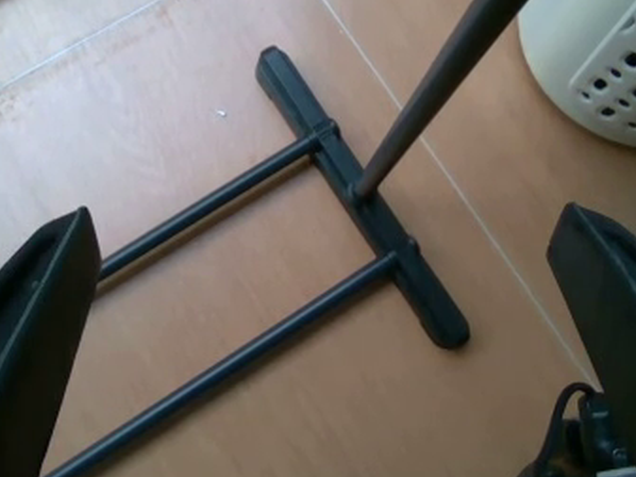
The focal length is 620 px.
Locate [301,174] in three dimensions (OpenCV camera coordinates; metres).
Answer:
(-0.023, -0.077, 0.750)

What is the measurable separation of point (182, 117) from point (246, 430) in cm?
38.3

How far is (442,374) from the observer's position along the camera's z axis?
28.47 inches

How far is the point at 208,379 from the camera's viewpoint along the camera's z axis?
0.687 metres

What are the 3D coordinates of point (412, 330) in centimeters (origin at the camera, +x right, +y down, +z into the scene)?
(11.0, 11.0, 73.0)

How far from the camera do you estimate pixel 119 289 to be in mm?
707

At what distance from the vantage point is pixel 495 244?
0.758 m

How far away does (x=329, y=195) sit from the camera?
749 mm

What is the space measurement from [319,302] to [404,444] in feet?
0.622

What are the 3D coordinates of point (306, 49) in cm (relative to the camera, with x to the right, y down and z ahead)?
(-1.6, -23.8, 78.1)

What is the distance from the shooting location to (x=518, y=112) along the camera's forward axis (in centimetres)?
79.5

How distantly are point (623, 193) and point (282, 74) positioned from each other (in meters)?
0.450

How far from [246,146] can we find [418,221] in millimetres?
229

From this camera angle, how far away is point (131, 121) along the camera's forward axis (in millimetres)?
741

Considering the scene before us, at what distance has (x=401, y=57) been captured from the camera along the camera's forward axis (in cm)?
79.3

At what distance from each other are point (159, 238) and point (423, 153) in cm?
33.7

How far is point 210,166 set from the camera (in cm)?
74.0

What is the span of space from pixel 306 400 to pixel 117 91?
44.0cm
